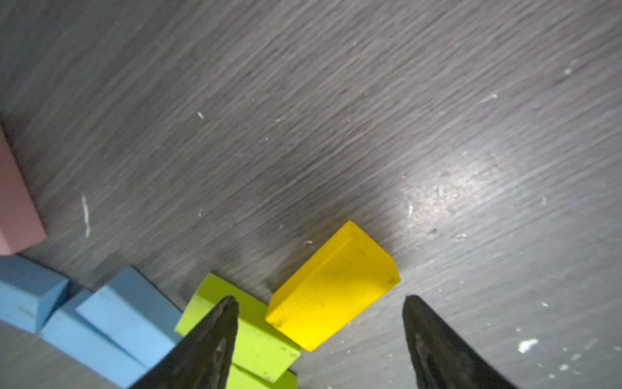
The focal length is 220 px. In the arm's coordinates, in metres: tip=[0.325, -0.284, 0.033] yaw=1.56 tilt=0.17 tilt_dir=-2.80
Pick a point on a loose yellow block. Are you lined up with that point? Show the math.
Loose yellow block: at (333, 286)
Going straight down, the gripper lands at: (316, 306)
Gap right in the image ≈ 0.008 m
Gap up in the image ≈ 0.010 m
Image right, in the arm's axes = (cos(yaw), sin(yaw)) = (cos(1.56), sin(1.56)) = (0.011, 1.000)
Image up, in the arm's axes = (-sin(yaw), cos(yaw)) = (-1.000, 0.011)
Move = gap right × image right + gap up × image up = 0.008 × (0.011, 1.000) + 0.010 × (-1.000, 0.011) = (-0.010, 0.008) m
New position = tip + move = (0.325, -0.284) + (-0.010, 0.008) = (0.315, -0.276) m
Distance to move = √((-0.010)² + 0.008²) = 0.013 m
Lined up (within 0.02 m)? 0.013 < 0.02, so yes
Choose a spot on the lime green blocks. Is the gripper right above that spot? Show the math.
Lime green blocks: at (242, 323)
Going straight down, the gripper lands at: (316, 306)
Gap right in the image ≈ -0.035 m
Gap up in the image ≈ -0.012 m
Image right, in the arm's axes = (cos(yaw), sin(yaw)) = (cos(1.56), sin(1.56)) = (0.011, 1.000)
Image up, in the arm's axes = (-sin(yaw), cos(yaw)) = (-1.000, 0.011)
Move = gap right × image right + gap up × image up = -0.035 × (0.011, 1.000) + (-0.012) × (-1.000, 0.011) = (0.012, -0.035) m
New position = tip + move = (0.325, -0.284) + (0.012, -0.035) = (0.337, -0.319) m
Distance to move = √(0.012² + (-0.035)²) = 0.037 m
Lined up (within 0.02 m)? 0.037 ≥ 0.02, so no
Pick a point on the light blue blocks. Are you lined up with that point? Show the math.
Light blue blocks: at (124, 313)
Going straight down, the gripper lands at: (316, 306)
Gap right in the image ≈ -0.095 m
Gap up in the image ≈ -0.010 m
Image right, in the arm's axes = (cos(yaw), sin(yaw)) = (cos(1.56), sin(1.56)) = (0.011, 1.000)
Image up, in the arm's axes = (-sin(yaw), cos(yaw)) = (-1.000, 0.011)
Move = gap right × image right + gap up × image up = -0.095 × (0.011, 1.000) + (-0.010) × (-1.000, 0.011) = (0.009, -0.095) m
New position = tip + move = (0.325, -0.284) + (0.009, -0.095) = (0.334, -0.379) m
Distance to move = √(0.009² + (-0.095)²) = 0.095 m
Lined up (within 0.02 m)? 0.095 ≥ 0.02, so no
